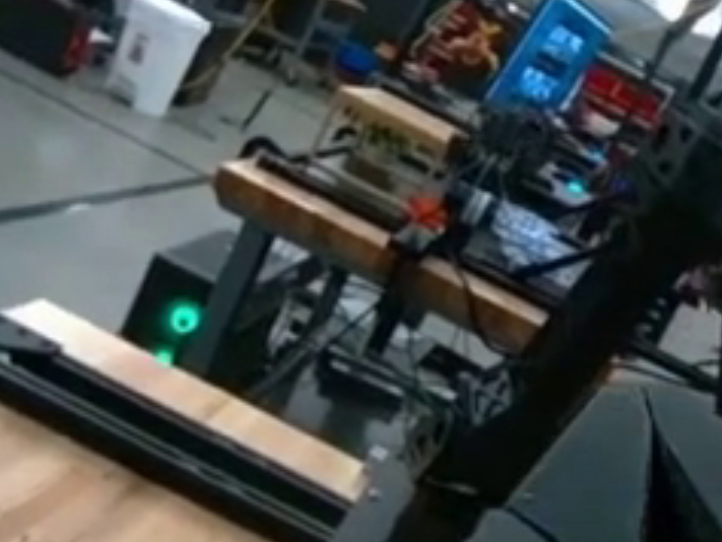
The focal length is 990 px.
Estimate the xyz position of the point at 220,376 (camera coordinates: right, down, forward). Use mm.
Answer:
(-273, 214, 2119)

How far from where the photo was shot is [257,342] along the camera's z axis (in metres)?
2.274

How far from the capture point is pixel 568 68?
122.47 inches

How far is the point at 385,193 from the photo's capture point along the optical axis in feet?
6.863

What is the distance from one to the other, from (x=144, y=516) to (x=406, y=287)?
3.524 ft

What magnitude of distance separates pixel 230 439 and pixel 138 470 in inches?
3.24

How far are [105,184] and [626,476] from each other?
14.070 ft

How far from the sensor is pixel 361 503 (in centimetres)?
76.9

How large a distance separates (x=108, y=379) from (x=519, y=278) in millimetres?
1110

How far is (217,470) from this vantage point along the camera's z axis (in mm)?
772

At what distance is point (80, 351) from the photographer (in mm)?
868

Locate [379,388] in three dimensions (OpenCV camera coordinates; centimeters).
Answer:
(5.8, 31.1, 267.0)

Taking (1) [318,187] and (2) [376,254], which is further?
(1) [318,187]

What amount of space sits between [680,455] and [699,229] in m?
0.482

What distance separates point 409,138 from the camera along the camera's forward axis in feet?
7.239

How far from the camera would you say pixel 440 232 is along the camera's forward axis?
6.184 feet

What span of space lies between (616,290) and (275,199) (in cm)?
123.8

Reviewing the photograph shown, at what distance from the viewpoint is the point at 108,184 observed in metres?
4.247

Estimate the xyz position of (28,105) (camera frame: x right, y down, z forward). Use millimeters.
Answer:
(-1461, -754, 4831)
